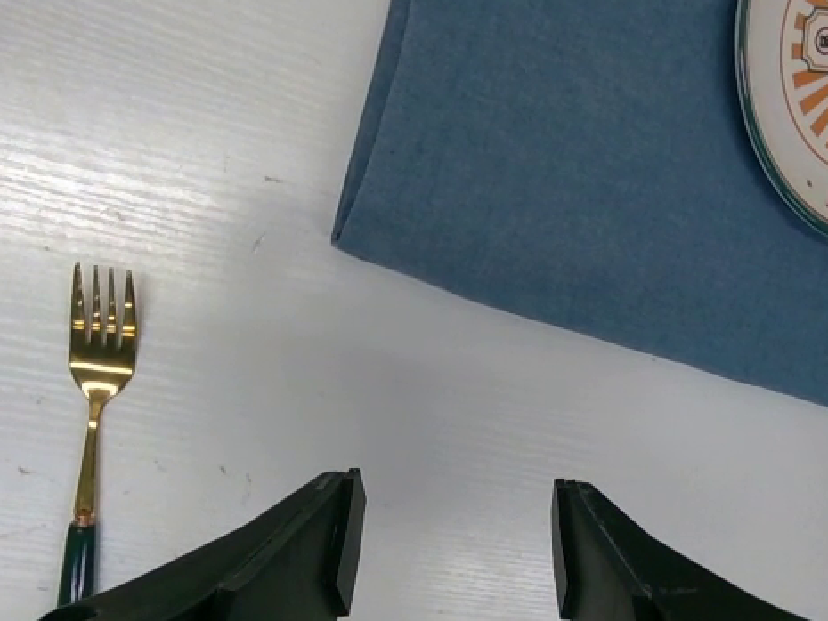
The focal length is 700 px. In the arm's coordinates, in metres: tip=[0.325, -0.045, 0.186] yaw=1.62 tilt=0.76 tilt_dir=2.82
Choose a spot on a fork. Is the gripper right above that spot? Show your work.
Fork: pixel (102, 344)
Going straight down, the gripper lands at: (342, 380)
Offset right in the picture ~ -0.094 m
Offset up in the picture ~ 0.019 m
Picture right, in the arm's axes = (cos(yaw), sin(yaw)) = (cos(1.62), sin(1.62)) = (-0.049, 0.999)
Picture up, in the arm's axes = (-sin(yaw), cos(yaw)) = (-0.999, -0.049)
Move = offset right * picture right + offset up * picture up = -0.094 * (-0.049, 0.999) + 0.019 * (-0.999, -0.049) = (-0.014, -0.095) m
Goal = tip + move = (0.325, -0.045) + (-0.014, -0.095) = (0.311, -0.140) m
Length of the move = sqrt((-0.014)**2 + (-0.095)**2) = 0.096 m
Lined up (within 0.02 m)? 0.096 >= 0.02, so no
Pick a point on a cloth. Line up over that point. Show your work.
Cloth: pixel (554, 166)
Going straight down, the gripper lands at: (342, 380)
Offset right in the picture ~ 0.095 m
Offset up in the picture ~ 0.095 m
Picture right, in the arm's axes = (cos(yaw), sin(yaw)) = (cos(1.62), sin(1.62)) = (-0.049, 0.999)
Picture up, in the arm's axes = (-sin(yaw), cos(yaw)) = (-0.999, -0.049)
Move = offset right * picture right + offset up * picture up = 0.095 * (-0.049, 0.999) + 0.095 * (-0.999, -0.049) = (-0.100, 0.090) m
Goal = tip + move = (0.325, -0.045) + (-0.100, 0.090) = (0.225, 0.045) m
Length of the move = sqrt((-0.100)**2 + 0.090**2) = 0.135 m
Lined up before the move (within 0.02 m)? 0.135 >= 0.02, so no
